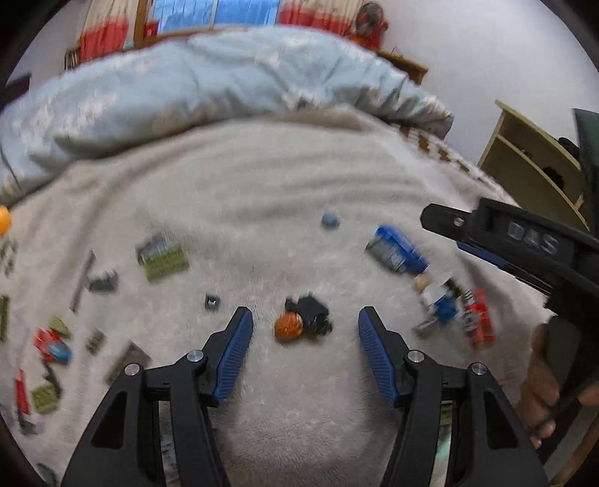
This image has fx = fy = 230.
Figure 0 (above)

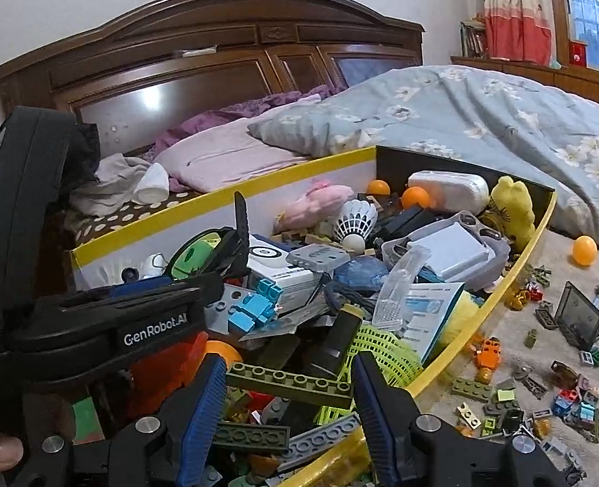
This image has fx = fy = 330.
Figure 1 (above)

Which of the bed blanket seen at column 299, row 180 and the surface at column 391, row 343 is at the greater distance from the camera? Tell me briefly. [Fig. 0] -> The bed blanket seen at column 299, row 180, by depth.
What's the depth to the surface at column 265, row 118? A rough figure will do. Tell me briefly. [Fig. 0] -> Approximately 30 cm.
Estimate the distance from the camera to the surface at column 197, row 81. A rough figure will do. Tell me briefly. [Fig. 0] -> Estimated at 25 cm.
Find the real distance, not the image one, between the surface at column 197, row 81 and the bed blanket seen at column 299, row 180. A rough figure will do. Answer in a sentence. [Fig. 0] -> That's roughly 25 cm.
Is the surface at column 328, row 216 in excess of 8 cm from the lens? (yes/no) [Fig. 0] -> Yes.
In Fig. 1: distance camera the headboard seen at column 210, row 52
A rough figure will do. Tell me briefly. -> 100 cm.
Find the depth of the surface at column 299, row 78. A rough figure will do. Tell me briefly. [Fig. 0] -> Somewhere near 32 cm.
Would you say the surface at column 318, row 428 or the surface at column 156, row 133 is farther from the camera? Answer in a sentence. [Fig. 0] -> The surface at column 156, row 133 is further away.
